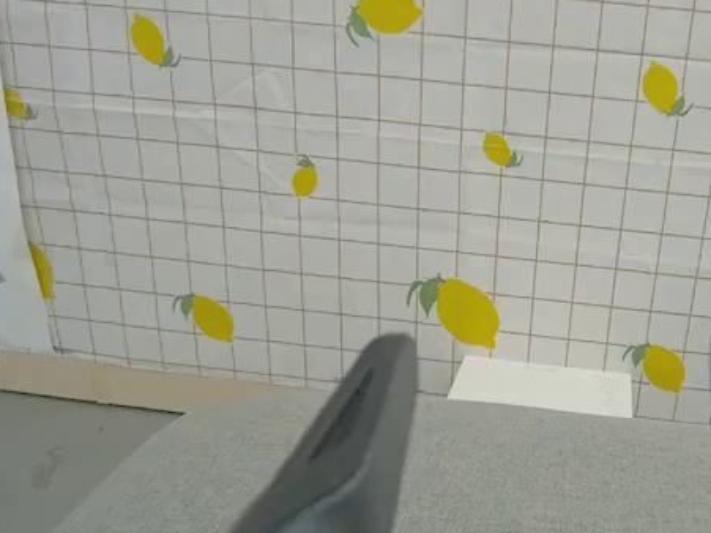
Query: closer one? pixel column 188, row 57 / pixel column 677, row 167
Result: pixel column 677, row 167
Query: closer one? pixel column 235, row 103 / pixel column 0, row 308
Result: pixel column 235, row 103
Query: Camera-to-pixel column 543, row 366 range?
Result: 97.7 cm
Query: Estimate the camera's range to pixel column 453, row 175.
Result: 93.5 cm
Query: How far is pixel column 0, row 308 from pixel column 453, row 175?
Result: 66.4 cm
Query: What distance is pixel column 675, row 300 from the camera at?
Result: 90.1 cm
